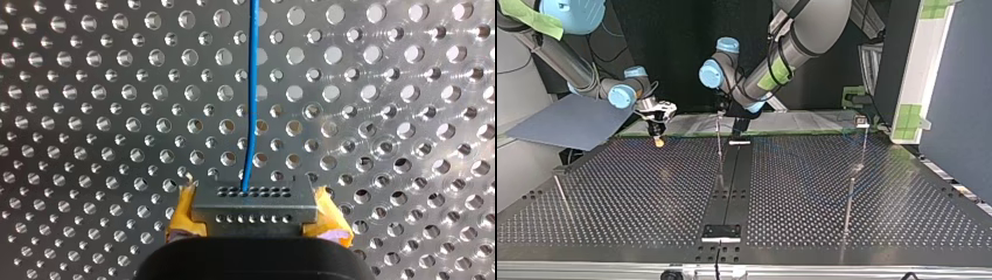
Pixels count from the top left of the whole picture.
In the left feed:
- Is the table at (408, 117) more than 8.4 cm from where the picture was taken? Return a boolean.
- True
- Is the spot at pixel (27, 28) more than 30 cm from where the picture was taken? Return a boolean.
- False
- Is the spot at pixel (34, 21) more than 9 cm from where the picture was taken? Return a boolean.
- True
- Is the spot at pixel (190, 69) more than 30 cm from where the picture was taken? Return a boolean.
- False
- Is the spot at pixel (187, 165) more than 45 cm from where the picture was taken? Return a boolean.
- False
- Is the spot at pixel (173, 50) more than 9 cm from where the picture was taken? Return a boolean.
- True
